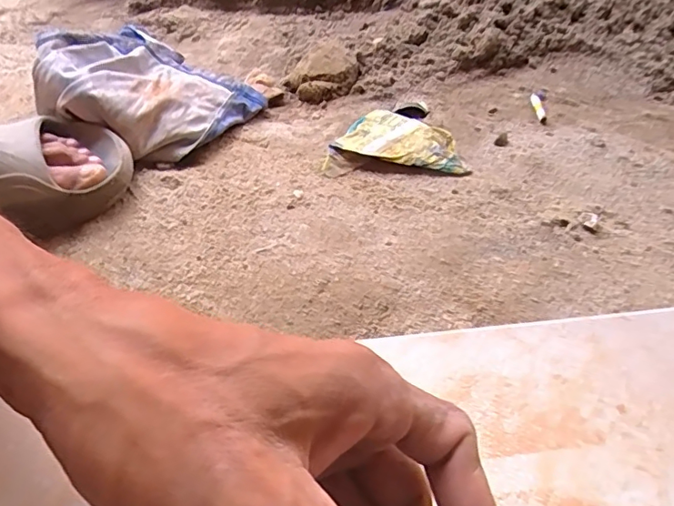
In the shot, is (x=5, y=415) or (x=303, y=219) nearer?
(x=5, y=415)

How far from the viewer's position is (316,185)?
1.572 feet

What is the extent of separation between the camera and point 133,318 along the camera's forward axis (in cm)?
13.7

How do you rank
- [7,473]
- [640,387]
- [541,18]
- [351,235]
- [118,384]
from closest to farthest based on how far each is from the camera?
1. [118,384]
2. [7,473]
3. [640,387]
4. [351,235]
5. [541,18]

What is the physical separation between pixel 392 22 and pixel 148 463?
0.674m

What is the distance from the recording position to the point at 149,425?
0.401 feet

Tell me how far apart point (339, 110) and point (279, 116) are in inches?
2.82

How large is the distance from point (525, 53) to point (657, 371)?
0.493m

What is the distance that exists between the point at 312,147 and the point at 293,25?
0.331 meters

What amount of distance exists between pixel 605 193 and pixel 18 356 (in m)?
0.501

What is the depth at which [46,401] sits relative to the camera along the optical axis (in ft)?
0.406

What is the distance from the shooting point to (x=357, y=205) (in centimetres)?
46.3

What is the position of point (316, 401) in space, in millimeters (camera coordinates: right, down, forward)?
(-6, 42, 144)

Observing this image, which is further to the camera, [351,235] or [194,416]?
[351,235]

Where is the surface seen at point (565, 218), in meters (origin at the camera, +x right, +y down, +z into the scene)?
(0.201, -0.030, 0.459)

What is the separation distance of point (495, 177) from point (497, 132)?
0.277 ft

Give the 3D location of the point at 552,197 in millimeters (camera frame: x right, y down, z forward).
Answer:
(200, -52, 483)

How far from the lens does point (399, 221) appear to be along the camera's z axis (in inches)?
17.65

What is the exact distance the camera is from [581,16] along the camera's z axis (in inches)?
25.65

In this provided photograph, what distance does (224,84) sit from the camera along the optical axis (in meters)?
0.578

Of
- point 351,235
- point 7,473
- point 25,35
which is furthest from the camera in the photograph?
point 25,35

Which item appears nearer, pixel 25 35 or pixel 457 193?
pixel 457 193

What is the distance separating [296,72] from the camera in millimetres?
630
